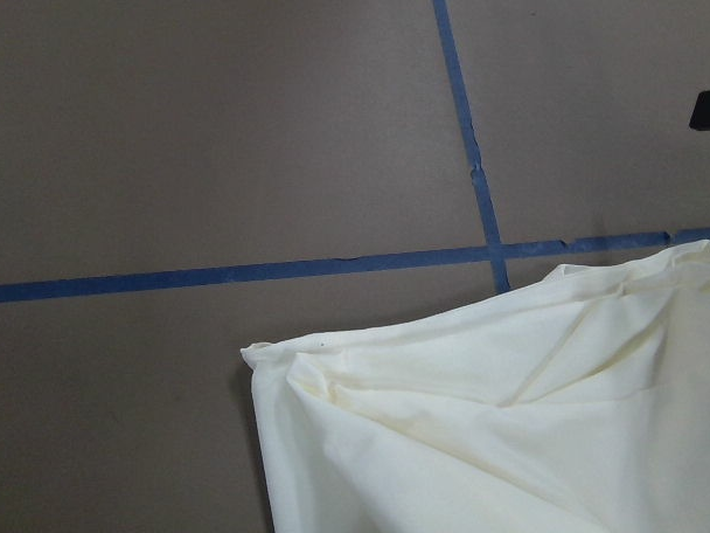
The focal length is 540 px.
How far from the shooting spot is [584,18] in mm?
422

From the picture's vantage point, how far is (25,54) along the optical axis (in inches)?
13.43

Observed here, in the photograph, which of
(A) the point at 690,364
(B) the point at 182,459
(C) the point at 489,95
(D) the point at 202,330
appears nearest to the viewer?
(B) the point at 182,459

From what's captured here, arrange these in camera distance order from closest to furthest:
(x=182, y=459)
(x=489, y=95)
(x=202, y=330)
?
(x=182, y=459), (x=202, y=330), (x=489, y=95)

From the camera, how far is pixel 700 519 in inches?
12.20

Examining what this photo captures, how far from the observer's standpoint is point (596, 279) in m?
0.34

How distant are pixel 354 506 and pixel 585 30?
380mm

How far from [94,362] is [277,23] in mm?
249

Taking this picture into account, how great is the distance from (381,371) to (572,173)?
197 mm

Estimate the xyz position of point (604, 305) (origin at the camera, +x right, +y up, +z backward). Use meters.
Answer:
(0.156, -0.025, -0.338)

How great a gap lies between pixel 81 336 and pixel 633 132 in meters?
0.39

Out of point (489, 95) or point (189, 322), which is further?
point (489, 95)

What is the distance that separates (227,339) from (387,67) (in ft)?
0.71

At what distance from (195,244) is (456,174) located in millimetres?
173

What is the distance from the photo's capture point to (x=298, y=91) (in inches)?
14.24

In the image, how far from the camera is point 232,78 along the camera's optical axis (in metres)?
0.36

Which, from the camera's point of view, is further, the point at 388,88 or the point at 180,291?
the point at 388,88

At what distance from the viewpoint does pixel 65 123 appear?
0.33 m

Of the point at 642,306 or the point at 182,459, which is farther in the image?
the point at 642,306

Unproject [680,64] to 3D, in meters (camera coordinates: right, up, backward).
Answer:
(0.254, 0.158, -0.423)

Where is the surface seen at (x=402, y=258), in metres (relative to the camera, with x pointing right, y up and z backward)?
(0.029, 0.005, -0.336)

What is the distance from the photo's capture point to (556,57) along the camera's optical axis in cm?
40.6

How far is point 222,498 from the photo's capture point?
28.1cm
